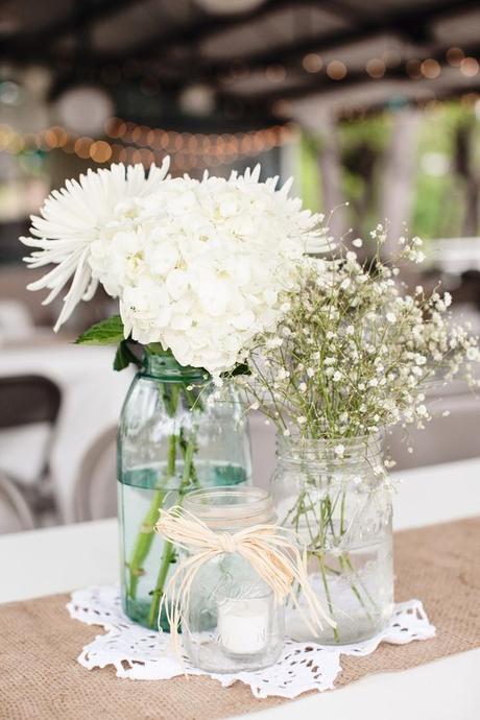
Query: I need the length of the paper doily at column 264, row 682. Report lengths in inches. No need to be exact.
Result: 11 inches
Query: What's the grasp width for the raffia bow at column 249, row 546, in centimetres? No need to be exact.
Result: 12 centimetres
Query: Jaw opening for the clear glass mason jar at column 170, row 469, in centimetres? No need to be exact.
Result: 11 centimetres
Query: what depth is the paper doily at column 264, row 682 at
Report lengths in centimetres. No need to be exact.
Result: 111 centimetres
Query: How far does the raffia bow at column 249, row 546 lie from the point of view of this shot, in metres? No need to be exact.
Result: 1.10 metres
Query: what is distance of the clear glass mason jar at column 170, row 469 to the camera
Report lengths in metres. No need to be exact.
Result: 1.22 metres
